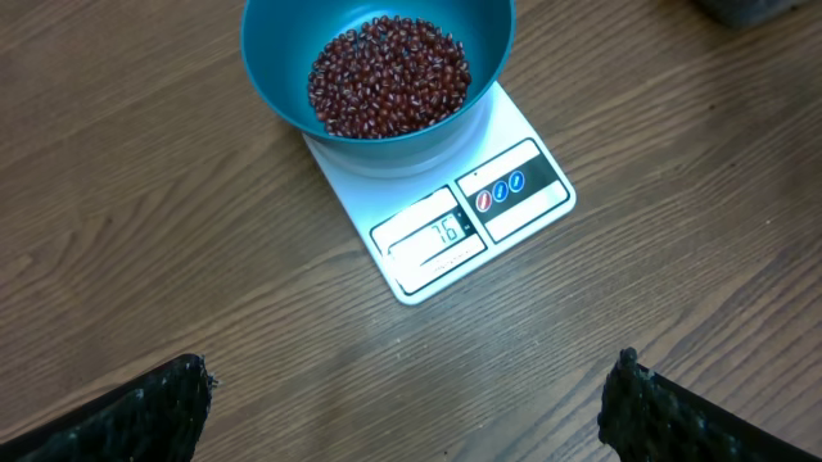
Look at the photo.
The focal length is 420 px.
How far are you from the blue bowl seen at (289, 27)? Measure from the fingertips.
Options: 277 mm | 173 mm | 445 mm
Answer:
277 mm
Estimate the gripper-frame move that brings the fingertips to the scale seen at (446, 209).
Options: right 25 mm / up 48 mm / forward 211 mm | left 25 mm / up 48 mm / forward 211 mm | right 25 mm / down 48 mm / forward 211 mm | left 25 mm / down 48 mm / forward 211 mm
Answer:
right 25 mm / down 48 mm / forward 211 mm
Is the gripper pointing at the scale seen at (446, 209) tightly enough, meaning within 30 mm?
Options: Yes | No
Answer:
No
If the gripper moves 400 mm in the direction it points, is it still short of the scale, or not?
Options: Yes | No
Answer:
No
